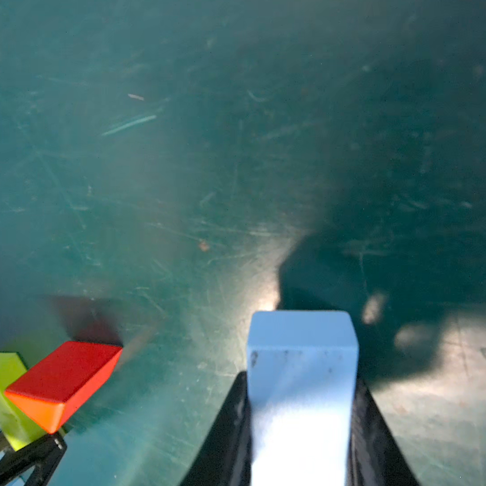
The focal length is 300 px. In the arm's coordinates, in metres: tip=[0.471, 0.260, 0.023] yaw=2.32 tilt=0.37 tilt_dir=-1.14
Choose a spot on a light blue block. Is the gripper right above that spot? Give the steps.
Light blue block: at (303, 345)
Where the gripper would land: (299, 407)
Error right in the picture ≈ 0.003 m
Error up in the picture ≈ 0.030 m
Picture right, in the arm's axes = (cos(yaw), sin(yaw)) = (cos(2.32), sin(2.32)) = (-0.681, 0.732)
Picture up, in the arm's axes = (-sin(yaw), cos(yaw)) = (-0.732, -0.681)
Move = error right × picture right + error up × picture up = 0.003 × (-0.681, 0.732) + 0.030 × (-0.732, -0.681) = (-0.024, -0.018) m
Goal = tip + move = (0.471, 0.260) + (-0.024, -0.018) = (0.447, 0.242) m
Distance to move = √((-0.024)² + (-0.018)²) = 0.030 m
Lined up (within 0.02 m)? 0.030 ≥ 0.02, so no
